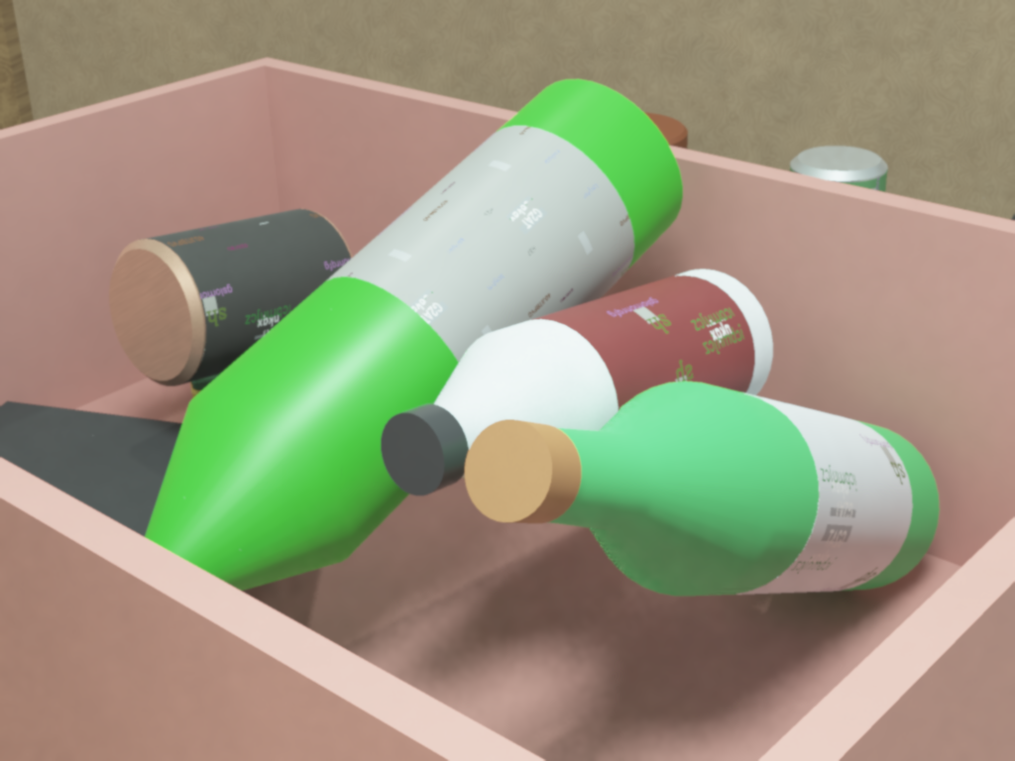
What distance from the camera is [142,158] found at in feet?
2.815

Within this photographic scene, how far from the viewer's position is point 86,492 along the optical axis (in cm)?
72.3

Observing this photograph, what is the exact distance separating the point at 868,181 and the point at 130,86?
0.757 m

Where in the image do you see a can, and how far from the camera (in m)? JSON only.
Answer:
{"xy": [217, 289], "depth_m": 0.718}

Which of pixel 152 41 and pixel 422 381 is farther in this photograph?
pixel 152 41

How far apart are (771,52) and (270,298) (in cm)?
55.2

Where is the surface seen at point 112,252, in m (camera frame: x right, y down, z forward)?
(-0.228, -0.074, 0.860)

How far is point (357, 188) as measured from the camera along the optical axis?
0.890 metres

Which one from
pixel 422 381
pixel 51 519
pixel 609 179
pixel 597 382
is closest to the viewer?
pixel 51 519

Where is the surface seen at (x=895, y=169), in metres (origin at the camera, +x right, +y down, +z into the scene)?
(0.299, -0.162, 1.149)

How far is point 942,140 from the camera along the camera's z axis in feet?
3.702

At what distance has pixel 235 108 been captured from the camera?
0.899 m

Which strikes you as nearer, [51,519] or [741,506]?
[51,519]

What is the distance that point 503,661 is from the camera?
64.3 centimetres

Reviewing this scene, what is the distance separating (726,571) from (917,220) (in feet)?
0.719

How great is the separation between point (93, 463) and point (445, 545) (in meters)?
0.183

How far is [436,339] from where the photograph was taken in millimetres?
593

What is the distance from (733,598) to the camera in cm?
68.0
